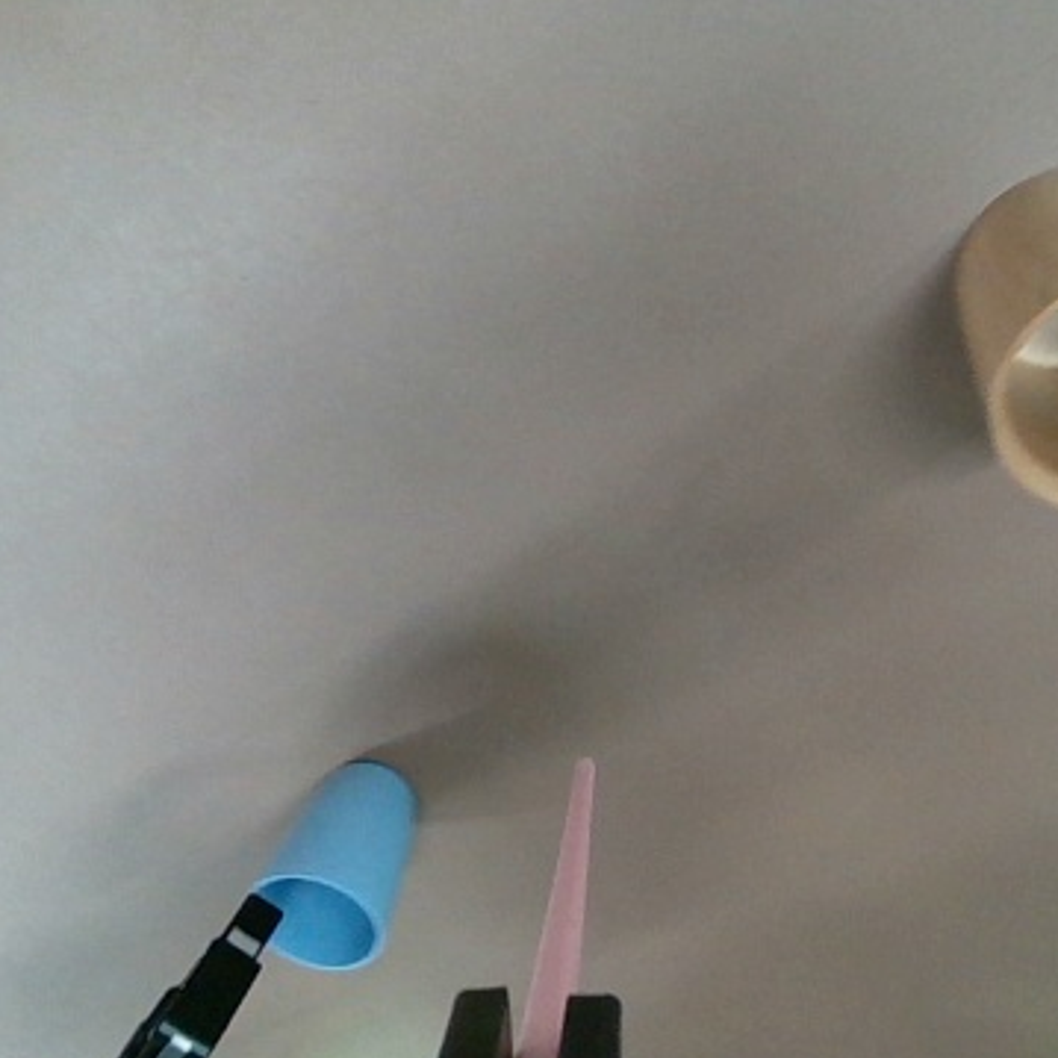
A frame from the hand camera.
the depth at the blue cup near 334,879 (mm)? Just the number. 587
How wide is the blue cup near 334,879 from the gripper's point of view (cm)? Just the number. 6.6
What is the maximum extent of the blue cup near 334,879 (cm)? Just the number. 11.8
